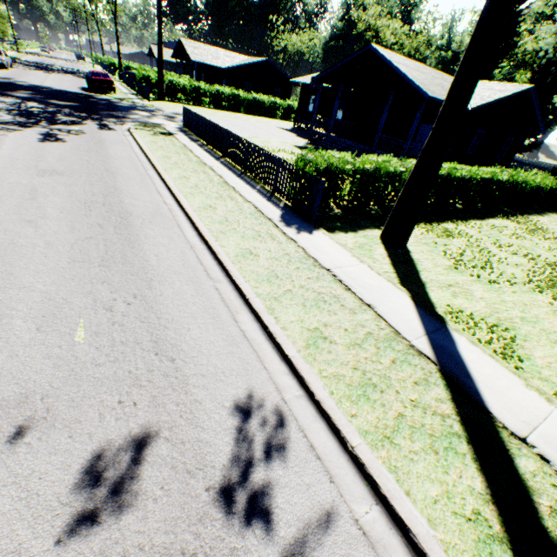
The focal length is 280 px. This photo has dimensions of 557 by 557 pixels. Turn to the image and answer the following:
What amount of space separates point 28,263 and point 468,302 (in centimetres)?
872

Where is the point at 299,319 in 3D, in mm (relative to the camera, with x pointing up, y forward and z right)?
(-684, 4605, 353)

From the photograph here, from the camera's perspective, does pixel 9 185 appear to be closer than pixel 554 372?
No

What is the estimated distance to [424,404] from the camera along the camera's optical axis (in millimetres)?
3674

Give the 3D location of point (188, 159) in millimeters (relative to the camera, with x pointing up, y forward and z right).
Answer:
(5012, 11750, -3800)

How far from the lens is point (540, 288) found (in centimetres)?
766

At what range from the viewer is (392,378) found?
394 centimetres

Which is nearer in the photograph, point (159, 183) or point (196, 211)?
point (196, 211)

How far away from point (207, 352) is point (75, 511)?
1.93 meters

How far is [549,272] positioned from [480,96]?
16.7m

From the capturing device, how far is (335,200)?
30.1 feet

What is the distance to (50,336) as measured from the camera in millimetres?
3596

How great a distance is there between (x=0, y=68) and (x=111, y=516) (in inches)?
1724

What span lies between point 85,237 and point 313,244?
5027mm

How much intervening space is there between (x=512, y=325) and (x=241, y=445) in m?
6.10

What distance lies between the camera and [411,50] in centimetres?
6069

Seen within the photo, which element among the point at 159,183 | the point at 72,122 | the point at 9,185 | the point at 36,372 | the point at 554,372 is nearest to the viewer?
the point at 36,372

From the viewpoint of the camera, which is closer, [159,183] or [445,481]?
[445,481]

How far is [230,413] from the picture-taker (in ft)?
10.5

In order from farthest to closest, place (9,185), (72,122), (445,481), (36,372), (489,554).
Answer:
(72,122) > (9,185) > (36,372) > (445,481) > (489,554)

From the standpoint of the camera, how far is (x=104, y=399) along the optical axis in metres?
3.08

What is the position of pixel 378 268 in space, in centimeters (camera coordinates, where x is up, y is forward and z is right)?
(25, 691, 247)

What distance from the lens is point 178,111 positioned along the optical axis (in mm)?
25531
